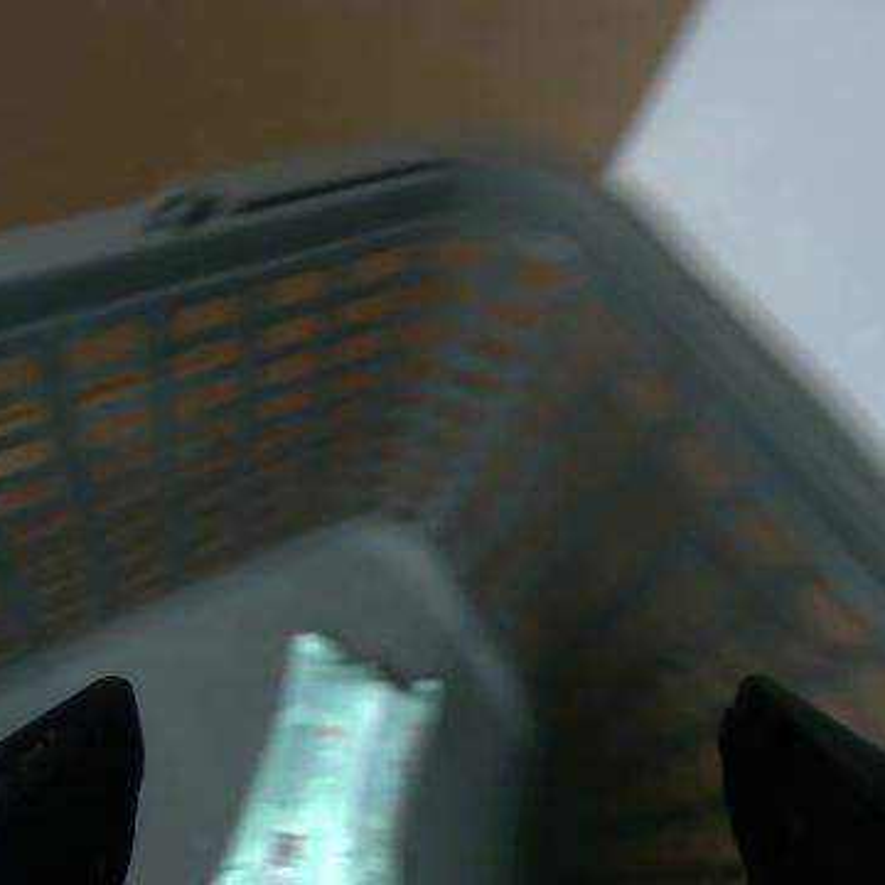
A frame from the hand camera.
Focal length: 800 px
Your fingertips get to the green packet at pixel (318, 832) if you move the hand 4.9 cm left, 24.6 cm down and 17.6 cm forward.
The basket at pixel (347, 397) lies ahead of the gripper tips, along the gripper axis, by 26.8 cm.
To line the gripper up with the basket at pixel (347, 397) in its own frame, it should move 3.6 cm left and 7.0 cm down.
